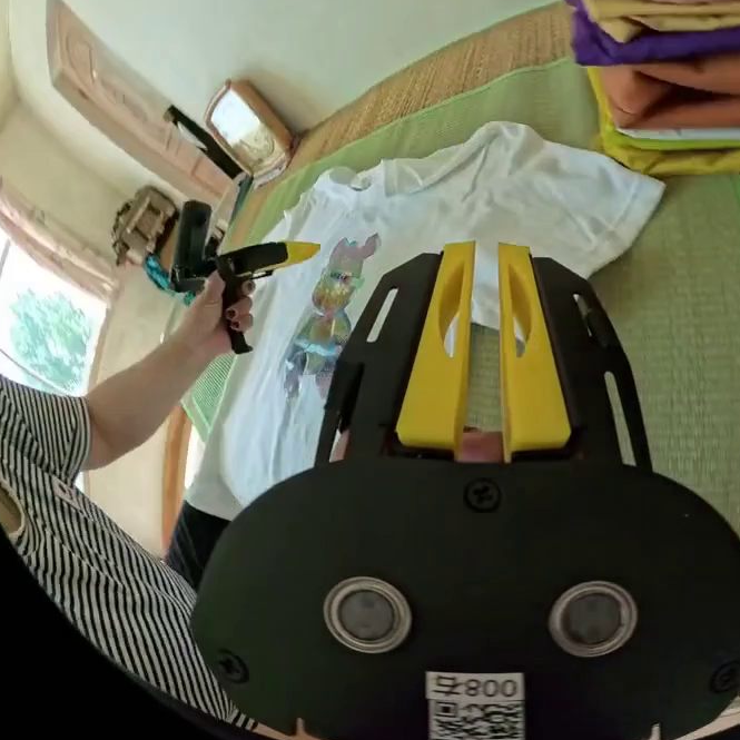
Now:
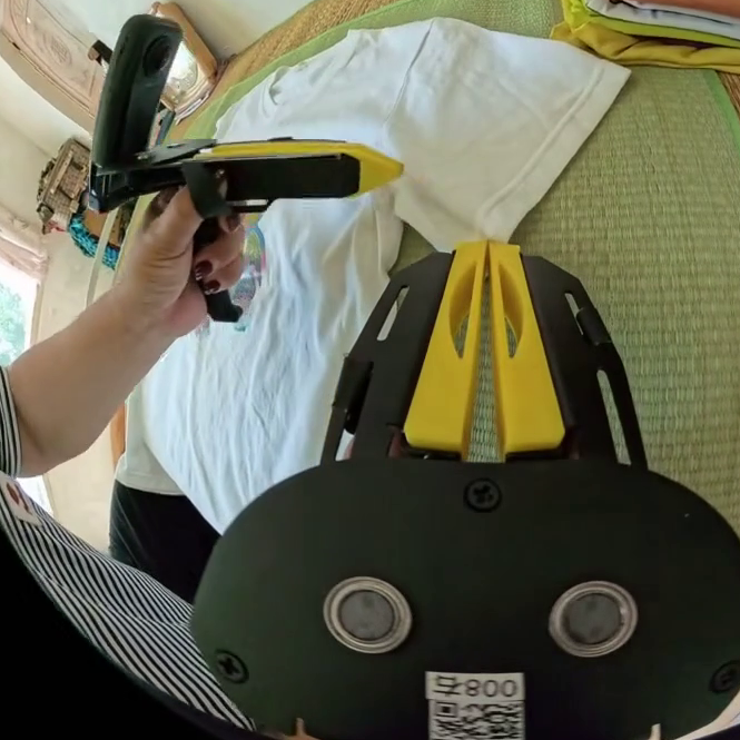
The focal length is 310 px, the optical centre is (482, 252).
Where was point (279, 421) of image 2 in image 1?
hidden
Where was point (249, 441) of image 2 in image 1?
hidden
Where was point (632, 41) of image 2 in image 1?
[661, 157]
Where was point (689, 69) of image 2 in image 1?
[716, 175]
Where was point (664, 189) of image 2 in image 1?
[683, 311]
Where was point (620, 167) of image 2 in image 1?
[646, 290]
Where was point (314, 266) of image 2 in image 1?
hidden
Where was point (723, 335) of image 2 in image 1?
[721, 442]
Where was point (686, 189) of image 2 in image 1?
[702, 310]
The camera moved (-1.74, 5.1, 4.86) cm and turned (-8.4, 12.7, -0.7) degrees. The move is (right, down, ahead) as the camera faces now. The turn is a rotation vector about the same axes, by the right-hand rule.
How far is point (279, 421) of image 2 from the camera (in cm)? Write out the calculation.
In image 1: hidden, so can't triangulate
Depth: about 19.2 cm
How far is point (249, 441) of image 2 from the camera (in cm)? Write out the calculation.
In image 1: hidden, so can't triangulate
Depth: about 19.3 cm
